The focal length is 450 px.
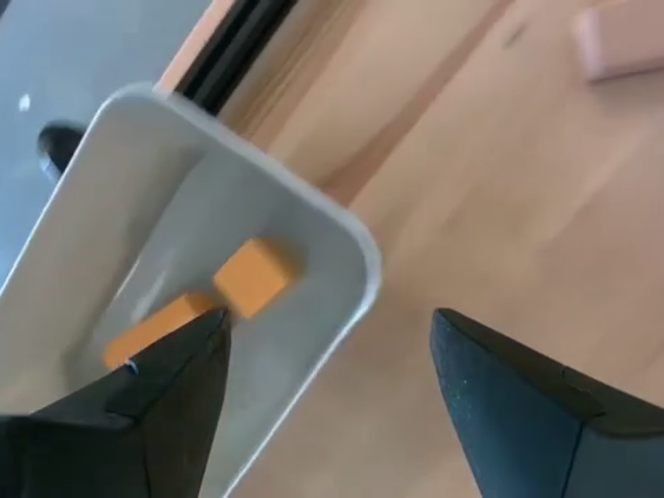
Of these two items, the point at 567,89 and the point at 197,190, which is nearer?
the point at 567,89

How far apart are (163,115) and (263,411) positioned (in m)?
0.17

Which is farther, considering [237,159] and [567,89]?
[237,159]

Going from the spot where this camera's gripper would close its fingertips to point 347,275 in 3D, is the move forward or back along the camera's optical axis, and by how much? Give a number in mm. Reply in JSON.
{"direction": "forward", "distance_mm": 132}

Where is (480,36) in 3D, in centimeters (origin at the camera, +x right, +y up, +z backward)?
(7.4, 10.6, -23.0)

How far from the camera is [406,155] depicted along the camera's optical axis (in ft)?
0.78

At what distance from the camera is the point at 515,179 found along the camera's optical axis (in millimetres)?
227

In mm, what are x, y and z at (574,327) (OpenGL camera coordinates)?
(115, -37, -222)

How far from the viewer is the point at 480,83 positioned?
0.23 metres

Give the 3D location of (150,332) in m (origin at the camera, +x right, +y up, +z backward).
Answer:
(-0.097, -0.045, -0.232)

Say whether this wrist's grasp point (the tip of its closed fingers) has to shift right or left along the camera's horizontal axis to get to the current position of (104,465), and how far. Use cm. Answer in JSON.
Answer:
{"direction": "left", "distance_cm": 2.6}

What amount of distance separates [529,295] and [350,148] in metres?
0.12

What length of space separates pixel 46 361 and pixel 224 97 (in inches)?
7.36

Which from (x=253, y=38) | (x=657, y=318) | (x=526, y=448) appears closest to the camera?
(x=526, y=448)

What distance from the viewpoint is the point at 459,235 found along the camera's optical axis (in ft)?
0.76

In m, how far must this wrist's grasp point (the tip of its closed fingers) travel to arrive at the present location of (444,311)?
0.03

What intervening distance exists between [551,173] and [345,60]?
12.0 cm

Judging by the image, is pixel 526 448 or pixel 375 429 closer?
pixel 526 448

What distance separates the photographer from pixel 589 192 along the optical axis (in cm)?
22.0

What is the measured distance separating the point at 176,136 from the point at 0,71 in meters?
1.55

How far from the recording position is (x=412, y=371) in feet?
0.78

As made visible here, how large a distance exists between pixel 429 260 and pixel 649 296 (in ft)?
0.33

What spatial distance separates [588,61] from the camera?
8.66 inches

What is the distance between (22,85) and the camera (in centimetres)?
131.5

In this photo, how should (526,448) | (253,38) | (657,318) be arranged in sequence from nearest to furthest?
(526,448) → (657,318) → (253,38)

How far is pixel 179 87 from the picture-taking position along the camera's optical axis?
0.819ft

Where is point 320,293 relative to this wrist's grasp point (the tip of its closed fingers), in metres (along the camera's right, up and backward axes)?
(-0.008, -0.004, -0.136)
